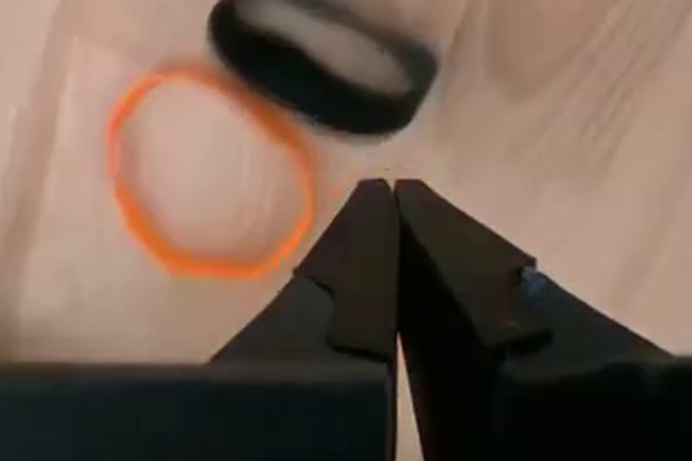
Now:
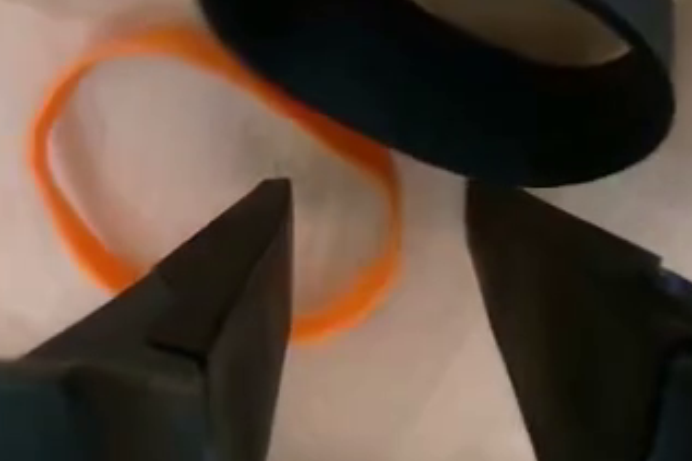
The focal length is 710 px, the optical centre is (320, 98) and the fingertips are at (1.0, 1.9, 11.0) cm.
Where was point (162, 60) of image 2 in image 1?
[185, 83]
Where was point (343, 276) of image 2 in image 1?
[282, 228]
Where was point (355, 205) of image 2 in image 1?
[288, 177]
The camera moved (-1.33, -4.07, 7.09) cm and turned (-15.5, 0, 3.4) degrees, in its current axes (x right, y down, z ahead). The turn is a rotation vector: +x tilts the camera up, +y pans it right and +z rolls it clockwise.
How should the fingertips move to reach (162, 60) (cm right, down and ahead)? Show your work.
In image 1: (185, 83)
Lens distortion: small
Corrected for the turn = (185, 83) rotated by (15.5, 0, -3.4) degrees = (173, -106)
Parallax in y = -106 - 60 = -166 px
Pixels from centre = -106 - 98 = -204 px
Depth = (focal length * move down - pixels from centre * move ahead) / parallax = (710 * (-4.07) - (-204) * 7.09) / (-166) = (-2889.7 - (-1446.36)) / (-166) = -1443.34 / (-166) = 8.7 cm
Right of the camera = (x - centre x) * depth / focal length = (162 - 320) * 8.7 / 710 = -1.9 cm
Down from the camera = (y - centre y) * depth / focal length = (60 - 98) * 8.7 / 710 = -0.5 cm
Offset = (right, down, depth) - fingertips = (-1.9, -0.5, 8.7) - (1.0, 1.9, 11.0) = (-2.9, -2.4, -2.3) cm
Is that point where the fingertips would close? no
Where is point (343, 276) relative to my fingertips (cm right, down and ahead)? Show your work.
In image 1: (282, 228)
Lens distortion: small
Corrected for the turn = (282, 228) rotated by (15.5, 0, -3.4) degrees = (284, 36)
Parallax in y = 36 - 276 = -240 px
Pixels from centre = 36 - 98 = -62 px
Depth = (focal length * move down - pixels from centre * move ahead) / parallax = (710 * (-4.07) - (-62) * 7.09) / (-240) = (-2889.7 - (-439.58)) / (-240) = -2450.12 / (-240) = 10.2 cm
Right of the camera = (x - centre x) * depth / focal length = (343 - 320) * 10.2 / 710 = 0.3 cm
Down from the camera = (y - centre y) * depth / focal length = (276 - 98) * 10.2 / 710 = 2.6 cm
Offset = (right, down, depth) - fingertips = (0.3, 2.6, 10.2) - (1.0, 1.9, 11.0) = (-0.7, 0.7, -0.8) cm
Is that point where the fingertips would close? yes
